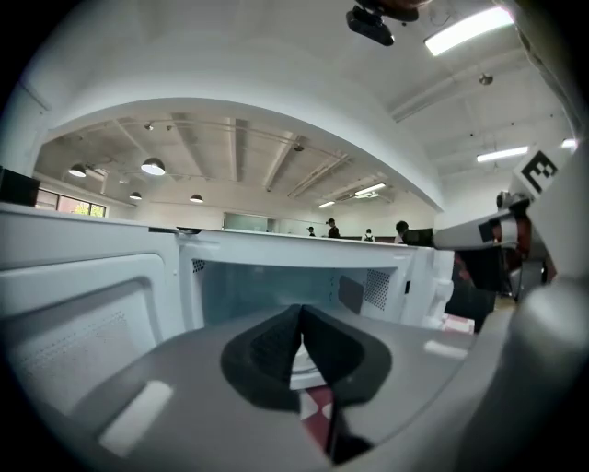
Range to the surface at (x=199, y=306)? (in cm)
Close to 14.7 cm.
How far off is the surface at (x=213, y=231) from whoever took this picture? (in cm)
Approximately 14.0 cm.
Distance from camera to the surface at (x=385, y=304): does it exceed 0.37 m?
No
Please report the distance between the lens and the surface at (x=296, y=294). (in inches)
15.4 in, roughly.
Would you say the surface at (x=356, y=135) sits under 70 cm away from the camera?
No
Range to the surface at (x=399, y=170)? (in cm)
It's 171.4 cm away.
